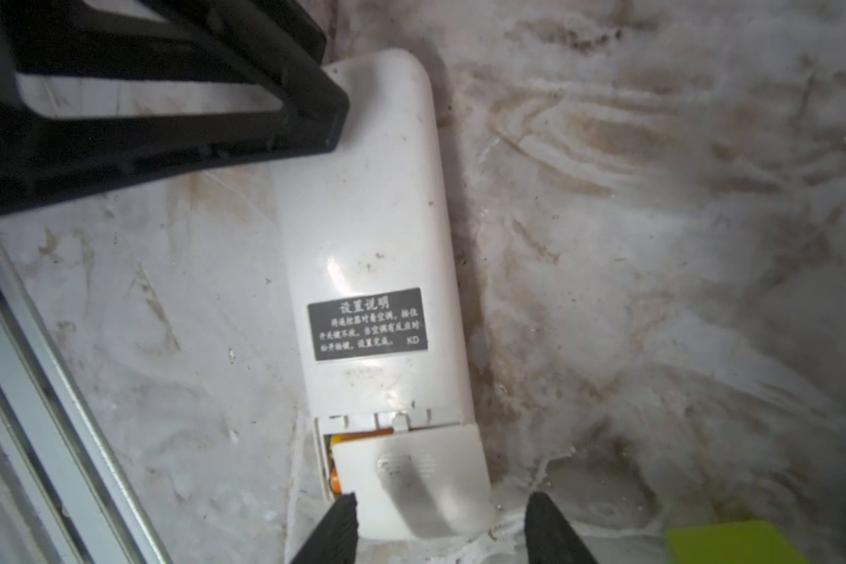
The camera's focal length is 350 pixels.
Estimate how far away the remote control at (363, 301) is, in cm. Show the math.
Real size ≈ 5.2 cm
Edge pixels: (293, 312), (456, 287)
Size in the image = √((456 - 293)² + (312 - 287)²) = 165 px
Depth = focal length × real size / size in the image = 350 × 5.2 / 165 = 11.0 cm
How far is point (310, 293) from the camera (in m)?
0.11
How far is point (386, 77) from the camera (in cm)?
10.0
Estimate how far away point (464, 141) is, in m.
0.11
